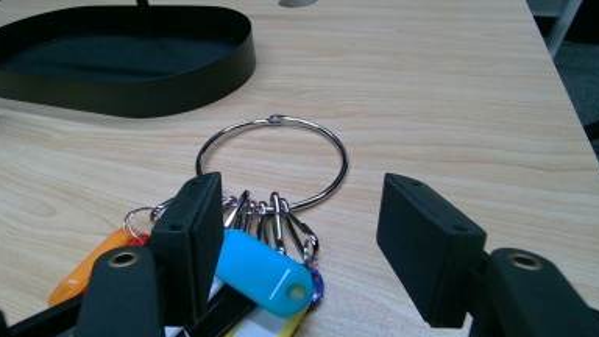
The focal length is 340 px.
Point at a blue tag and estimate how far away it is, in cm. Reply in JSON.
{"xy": [259, 270], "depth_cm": 13.0}
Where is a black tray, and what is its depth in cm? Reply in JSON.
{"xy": [122, 61], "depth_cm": 33.9}
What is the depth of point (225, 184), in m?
0.195
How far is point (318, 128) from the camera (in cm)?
22.2
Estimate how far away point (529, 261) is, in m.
0.066
